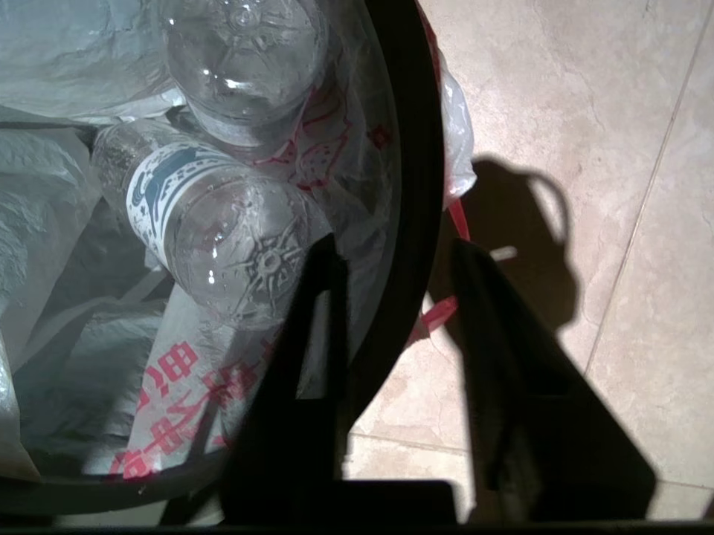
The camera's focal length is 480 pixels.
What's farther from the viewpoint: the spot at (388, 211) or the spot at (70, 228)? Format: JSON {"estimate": "spot at (70, 228)"}
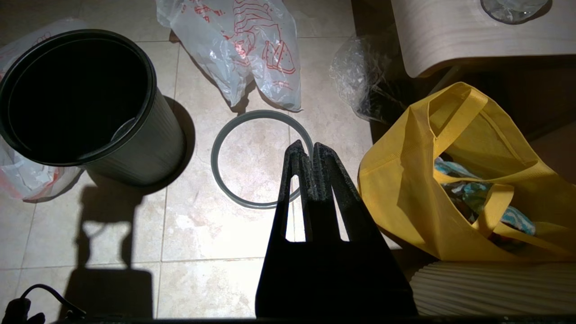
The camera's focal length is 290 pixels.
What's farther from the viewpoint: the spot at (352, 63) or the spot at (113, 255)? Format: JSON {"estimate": "spot at (352, 63)"}
